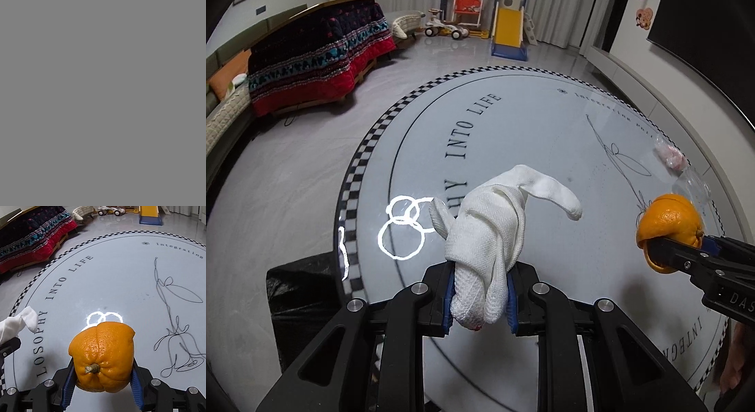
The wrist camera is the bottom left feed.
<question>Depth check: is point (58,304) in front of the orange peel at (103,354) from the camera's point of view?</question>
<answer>No.</answer>
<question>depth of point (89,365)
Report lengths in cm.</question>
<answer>8.6 cm.</answer>
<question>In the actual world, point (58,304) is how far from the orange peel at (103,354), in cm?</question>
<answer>22.0 cm.</answer>
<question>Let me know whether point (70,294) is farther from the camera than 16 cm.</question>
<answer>Yes.</answer>
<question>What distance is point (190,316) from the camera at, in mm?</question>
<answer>203 mm.</answer>
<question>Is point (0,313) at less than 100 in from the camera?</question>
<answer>Yes.</answer>
